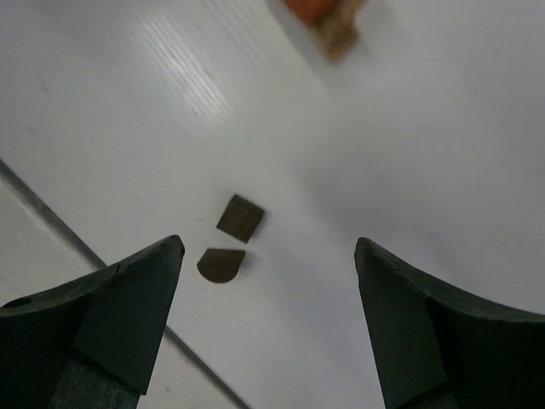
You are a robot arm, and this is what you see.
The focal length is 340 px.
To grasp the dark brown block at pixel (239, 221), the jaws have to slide left.
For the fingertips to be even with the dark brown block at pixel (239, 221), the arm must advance 0.083 meters.
